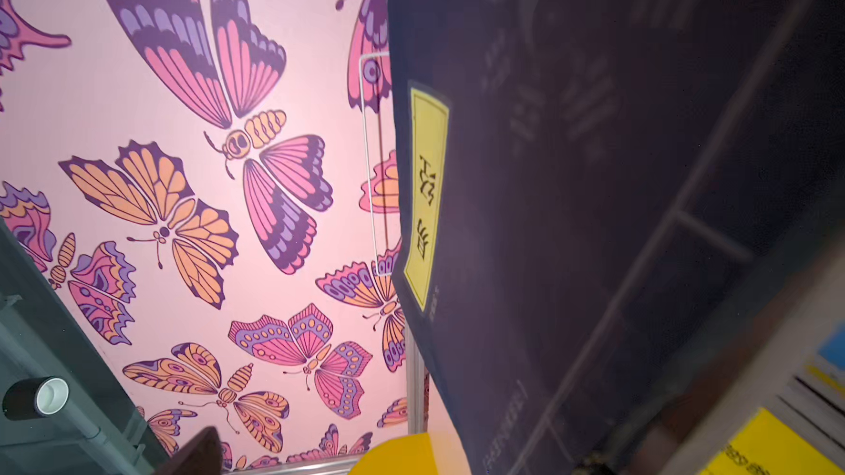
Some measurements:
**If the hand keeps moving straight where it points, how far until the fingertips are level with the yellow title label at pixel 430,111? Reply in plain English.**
The axial distance from the jaws to the yellow title label at pixel 430,111 is 0.065 m.

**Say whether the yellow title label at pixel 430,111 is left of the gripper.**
No

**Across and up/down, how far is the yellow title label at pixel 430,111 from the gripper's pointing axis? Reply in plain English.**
The sideways and vertical offset from the gripper's axis to the yellow title label at pixel 430,111 is 0.017 m right and 0.081 m up.

